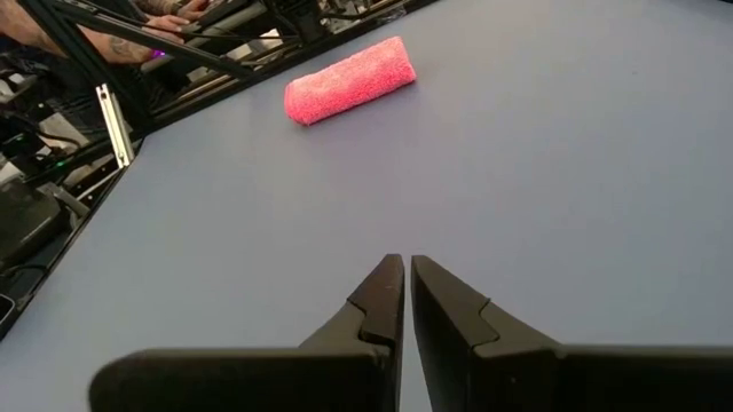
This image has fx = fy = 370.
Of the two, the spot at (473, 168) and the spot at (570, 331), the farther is the spot at (473, 168).
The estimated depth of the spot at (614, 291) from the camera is 213 mm.
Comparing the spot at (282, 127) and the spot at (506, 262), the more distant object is the spot at (282, 127).
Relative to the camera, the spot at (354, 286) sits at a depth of 284 mm.
